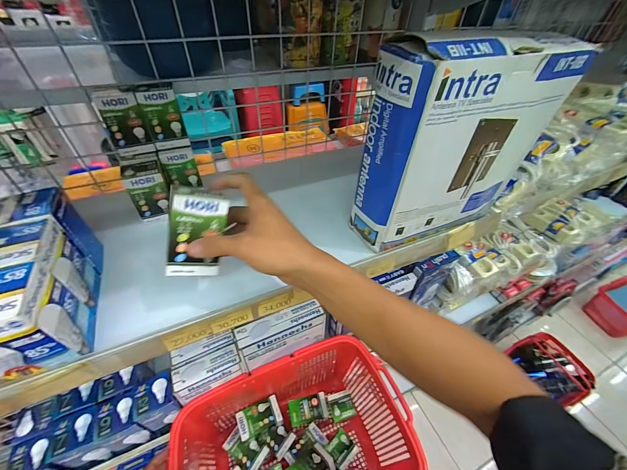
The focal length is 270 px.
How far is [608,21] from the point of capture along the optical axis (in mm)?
849

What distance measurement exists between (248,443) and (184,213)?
22.61 inches

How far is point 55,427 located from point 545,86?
2.818 ft

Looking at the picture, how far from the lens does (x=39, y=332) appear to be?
0.238m

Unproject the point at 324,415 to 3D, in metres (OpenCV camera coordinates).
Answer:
(0.027, 0.430, 0.642)

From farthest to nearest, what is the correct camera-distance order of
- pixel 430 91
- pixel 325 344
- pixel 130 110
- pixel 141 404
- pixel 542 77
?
pixel 325 344 → pixel 141 404 → pixel 130 110 → pixel 542 77 → pixel 430 91

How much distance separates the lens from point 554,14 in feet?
2.417

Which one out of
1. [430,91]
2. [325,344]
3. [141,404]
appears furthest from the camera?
[325,344]

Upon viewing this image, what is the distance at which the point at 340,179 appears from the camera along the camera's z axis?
1.676 ft

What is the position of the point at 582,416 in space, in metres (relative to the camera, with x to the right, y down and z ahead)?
(1.401, 0.946, 1.403)

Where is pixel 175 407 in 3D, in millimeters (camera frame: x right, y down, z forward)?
(-252, 317, 493)

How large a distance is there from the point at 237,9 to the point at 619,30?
1.290 meters

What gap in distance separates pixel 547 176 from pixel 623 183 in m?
1.204

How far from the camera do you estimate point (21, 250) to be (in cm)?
26.3

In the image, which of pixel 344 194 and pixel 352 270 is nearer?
pixel 352 270

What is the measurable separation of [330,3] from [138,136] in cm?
41.6

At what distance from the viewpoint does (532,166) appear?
0.465 m

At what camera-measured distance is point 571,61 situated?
299 millimetres

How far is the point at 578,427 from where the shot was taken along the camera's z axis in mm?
239

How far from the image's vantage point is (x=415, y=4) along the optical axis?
522mm

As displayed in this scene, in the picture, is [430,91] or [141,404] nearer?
[430,91]

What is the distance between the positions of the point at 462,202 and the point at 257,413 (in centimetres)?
58.3

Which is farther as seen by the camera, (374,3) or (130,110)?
(374,3)
